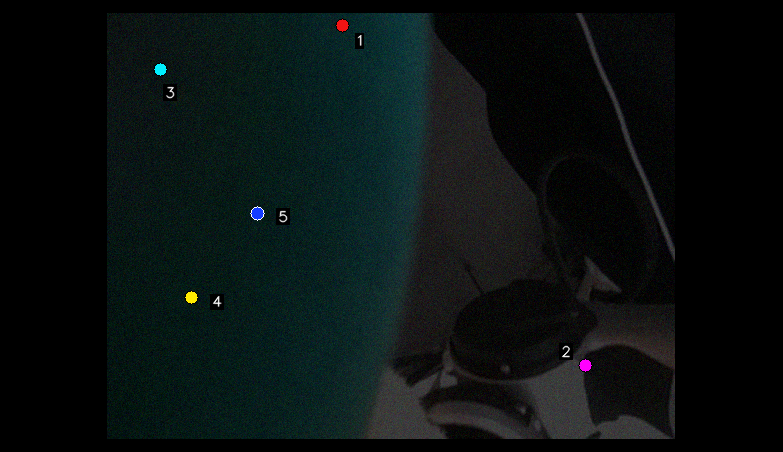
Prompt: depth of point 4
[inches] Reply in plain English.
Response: The distance between the lens and point 4 is 2.0in.

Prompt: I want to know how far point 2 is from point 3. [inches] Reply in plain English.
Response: Straight-line distance, point 2 to point 3: 13.6in.

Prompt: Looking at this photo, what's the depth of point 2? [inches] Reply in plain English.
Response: Point 2 sits 14.7in from the camera.

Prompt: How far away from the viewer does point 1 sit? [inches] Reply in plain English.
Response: Along the camera's viewing axis, point 1 is 2.2in out.

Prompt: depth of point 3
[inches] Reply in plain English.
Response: From the lens, point 3 is about 2.2in away.

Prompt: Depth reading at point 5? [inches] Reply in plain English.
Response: The image puts point 5 at a depth of 2.0in.

